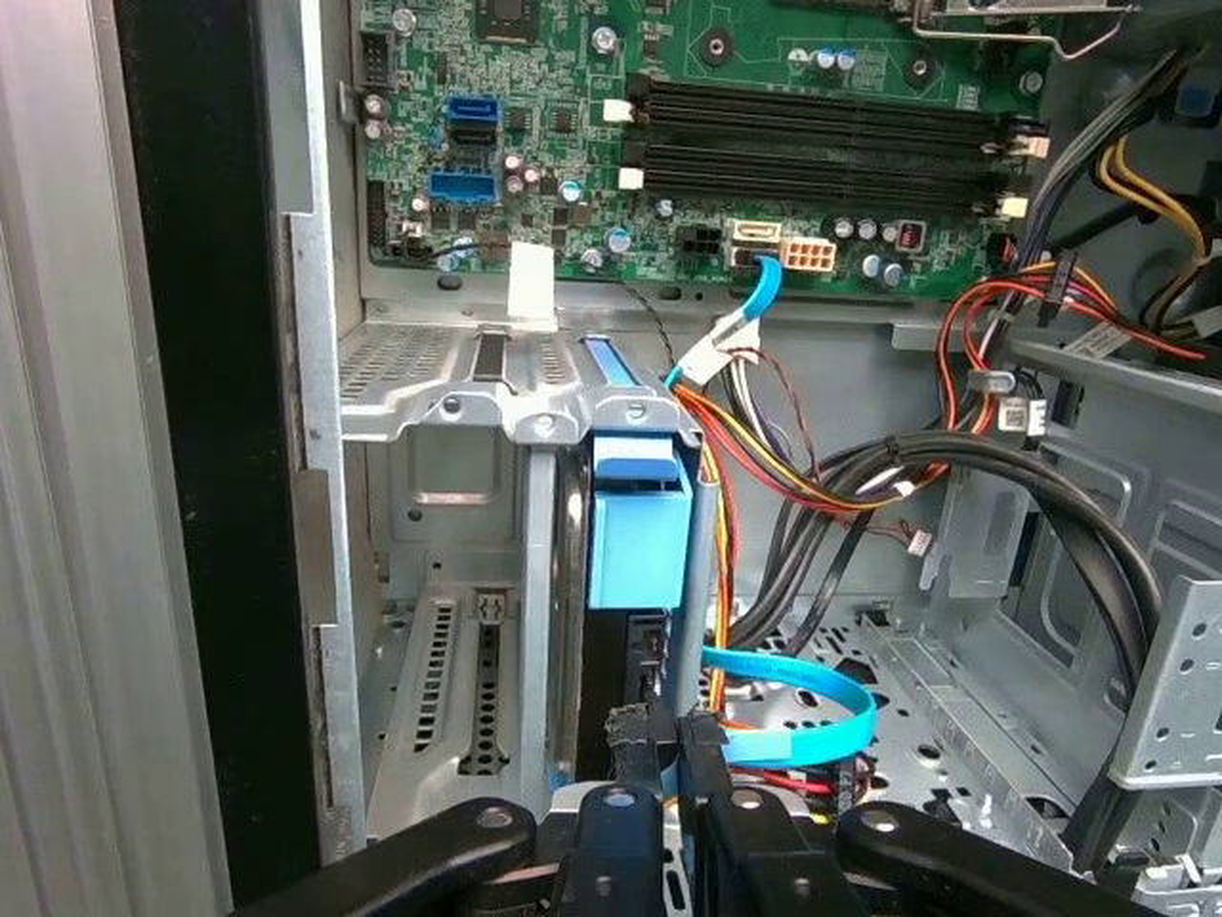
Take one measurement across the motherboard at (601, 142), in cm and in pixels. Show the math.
Real size ~ 24.0 cm
Endpoints: (360, 138), (1045, 151)
Apparent size = sqrt((1045 - 360)**2 + (151 - 138)**2) = 685 px
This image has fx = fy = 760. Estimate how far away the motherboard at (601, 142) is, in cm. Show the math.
Depth = focal length * real size / apparent size = 760 * 24.0 / 685 = 26.6 cm
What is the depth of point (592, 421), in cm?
15.1
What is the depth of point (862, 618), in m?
0.35
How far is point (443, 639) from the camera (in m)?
0.29
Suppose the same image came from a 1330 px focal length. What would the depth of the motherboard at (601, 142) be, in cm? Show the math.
Depth = focal length * real size / apparent size = 1330 * 24.0 / 685 = 46.6 cm
